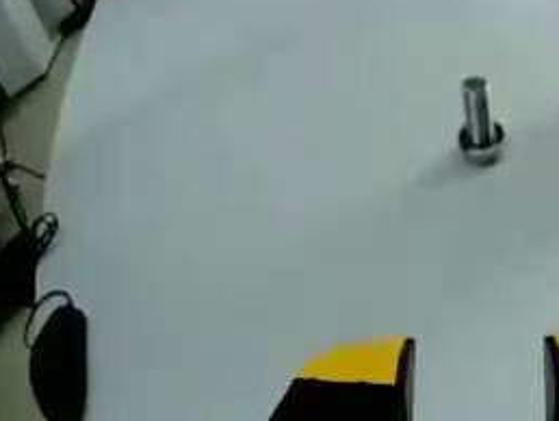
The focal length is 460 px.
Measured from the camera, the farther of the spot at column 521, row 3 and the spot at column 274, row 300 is the spot at column 521, row 3.
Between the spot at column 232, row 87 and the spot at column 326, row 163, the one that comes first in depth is the spot at column 326, row 163.
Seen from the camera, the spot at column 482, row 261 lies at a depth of 0.28 m.
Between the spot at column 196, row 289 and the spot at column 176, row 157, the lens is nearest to the spot at column 196, row 289.
